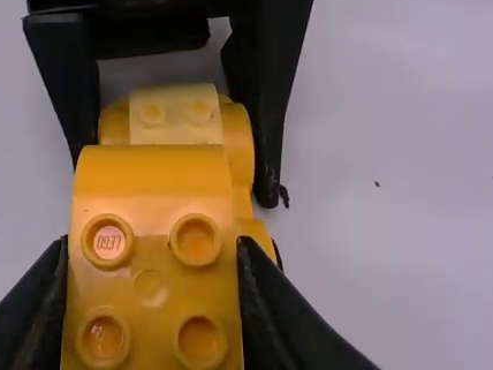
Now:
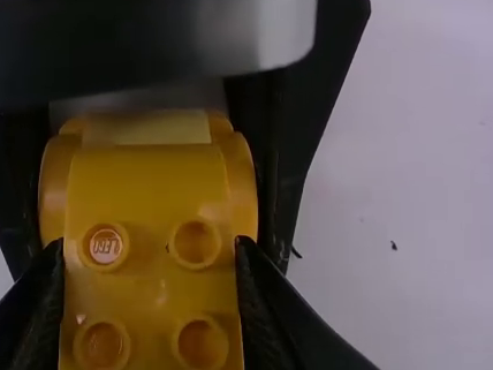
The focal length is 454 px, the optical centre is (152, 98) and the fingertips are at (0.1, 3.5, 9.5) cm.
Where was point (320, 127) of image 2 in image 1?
[291, 76]
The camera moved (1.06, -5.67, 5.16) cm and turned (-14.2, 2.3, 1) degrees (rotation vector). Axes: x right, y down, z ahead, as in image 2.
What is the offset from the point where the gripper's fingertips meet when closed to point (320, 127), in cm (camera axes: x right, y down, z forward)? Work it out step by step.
In image 1: (291, 76)
Lens distortion: small
Without the rotation = (291, 76) rotated by (14.2, -2.3, -1) degrees = (276, -42)
Parallax in y = -42 − 127 = -169 px
Pixels from centre = -42 − 98 = -140 px
Depth = (focal length × move down − pixels from centre × move ahead) / parallax = (454 × (-5.67) − (-140) × 5.16) / (-169) = (-2574.18 − (-722.4)) / (-169) = -1851.78 / (-169) = 11.0 cm
Right of the camera = (x − centre x) × depth / focal length = (320 − 152) × 11.0 / 454 = 4.1 cm
Down from the camera = (y − centre y) × depth / focal length = (127 − 98) × 11.0 / 454 = 0.7 cm
Offset = (right, down, depth) − fingertips = (4.1, 0.7, 11.0) − (0.1, 3.5, 9.5) = (4.0, -2.8, 1.5) cm
Between the fingers? no
